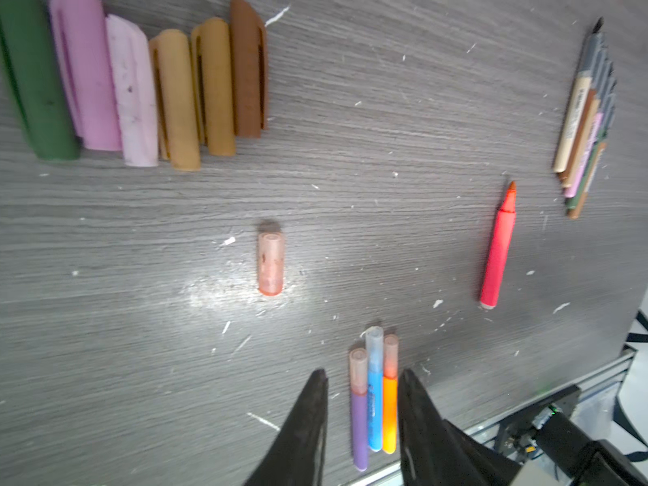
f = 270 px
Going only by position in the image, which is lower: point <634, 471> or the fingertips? Point <634, 471> is lower in the image.
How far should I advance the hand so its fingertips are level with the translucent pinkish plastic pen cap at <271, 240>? Around 8.3 centimeters to go.
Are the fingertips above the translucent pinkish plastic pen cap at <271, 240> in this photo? No.
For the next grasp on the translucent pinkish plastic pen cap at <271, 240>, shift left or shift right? Left, I think.
